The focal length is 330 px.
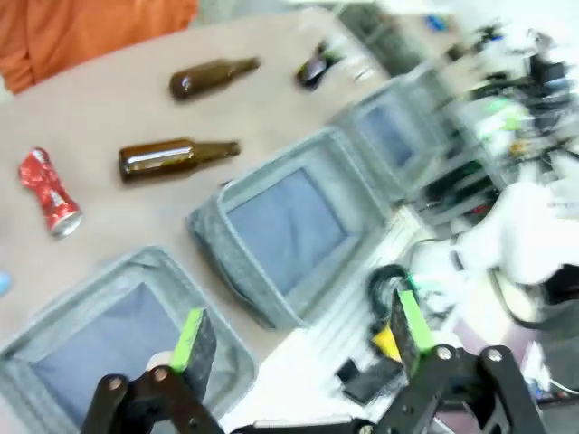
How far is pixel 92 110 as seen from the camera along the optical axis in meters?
0.453

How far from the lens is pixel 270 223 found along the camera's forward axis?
0.543 metres

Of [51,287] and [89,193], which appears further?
[89,193]

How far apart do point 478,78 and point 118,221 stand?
236.4 cm

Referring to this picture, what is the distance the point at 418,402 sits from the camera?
2.77 inches

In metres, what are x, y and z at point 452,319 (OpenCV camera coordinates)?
(0.473, 0.283, 0.843)

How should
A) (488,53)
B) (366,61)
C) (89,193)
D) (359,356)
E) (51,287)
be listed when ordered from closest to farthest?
(51,287) → (89,193) → (359,356) → (366,61) → (488,53)

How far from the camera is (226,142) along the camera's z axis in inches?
20.58

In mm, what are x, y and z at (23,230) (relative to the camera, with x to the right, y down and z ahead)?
(-370, 11, 349)

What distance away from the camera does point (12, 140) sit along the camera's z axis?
36.7 cm

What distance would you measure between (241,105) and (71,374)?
0.544 meters

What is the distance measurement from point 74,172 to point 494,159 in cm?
186.8

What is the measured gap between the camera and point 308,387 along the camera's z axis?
632 mm

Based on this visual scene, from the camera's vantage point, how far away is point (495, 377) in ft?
0.241

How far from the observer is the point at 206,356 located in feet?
0.398

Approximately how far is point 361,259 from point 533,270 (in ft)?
1.346

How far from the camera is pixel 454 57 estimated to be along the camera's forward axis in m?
1.735

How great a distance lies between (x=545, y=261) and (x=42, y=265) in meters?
0.898

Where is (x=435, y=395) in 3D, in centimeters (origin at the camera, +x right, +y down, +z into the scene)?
(3.8, 4.6, 7.2)

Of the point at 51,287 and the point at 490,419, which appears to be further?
the point at 51,287

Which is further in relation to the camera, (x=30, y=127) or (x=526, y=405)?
(x=30, y=127)

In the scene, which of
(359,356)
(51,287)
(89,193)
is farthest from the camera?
(359,356)

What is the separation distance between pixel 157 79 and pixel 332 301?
0.493 metres
